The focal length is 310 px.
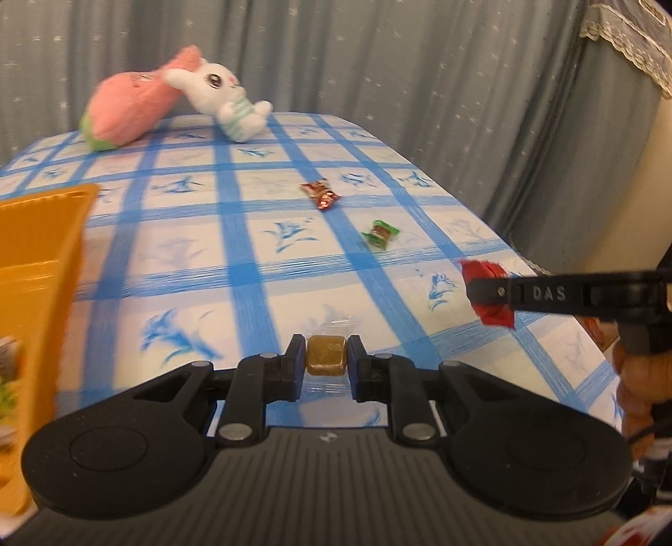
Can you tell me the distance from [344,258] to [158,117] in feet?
1.407

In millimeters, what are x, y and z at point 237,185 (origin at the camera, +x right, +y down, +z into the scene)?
(-113, -102, 374)

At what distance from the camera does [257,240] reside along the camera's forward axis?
0.301 m

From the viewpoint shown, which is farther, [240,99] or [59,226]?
[240,99]

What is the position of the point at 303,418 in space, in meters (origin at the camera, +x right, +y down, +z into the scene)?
(-0.015, 0.094, 0.176)

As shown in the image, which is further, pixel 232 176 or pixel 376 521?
pixel 232 176

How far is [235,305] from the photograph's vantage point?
236 millimetres

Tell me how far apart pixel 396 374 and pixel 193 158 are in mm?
445

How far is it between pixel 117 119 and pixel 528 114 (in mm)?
1351

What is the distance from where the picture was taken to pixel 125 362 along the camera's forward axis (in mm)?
176

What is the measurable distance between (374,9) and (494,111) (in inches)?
22.40

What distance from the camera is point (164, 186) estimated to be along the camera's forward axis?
1.139 ft

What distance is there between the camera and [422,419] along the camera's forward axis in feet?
0.211

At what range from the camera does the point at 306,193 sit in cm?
38.7

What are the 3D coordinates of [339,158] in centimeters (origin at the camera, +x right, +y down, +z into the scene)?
(2.1, -17.9, 49.9)

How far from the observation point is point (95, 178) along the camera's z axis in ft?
1.129

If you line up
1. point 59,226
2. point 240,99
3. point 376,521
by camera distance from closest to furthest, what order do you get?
point 376,521 → point 59,226 → point 240,99

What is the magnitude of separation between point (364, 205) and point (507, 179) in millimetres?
1102

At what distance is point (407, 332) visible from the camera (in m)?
0.243

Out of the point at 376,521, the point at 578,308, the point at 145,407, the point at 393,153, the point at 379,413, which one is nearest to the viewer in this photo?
the point at 376,521

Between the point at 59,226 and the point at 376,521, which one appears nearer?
the point at 376,521

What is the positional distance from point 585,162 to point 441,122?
57.7cm

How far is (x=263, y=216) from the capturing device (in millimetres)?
335
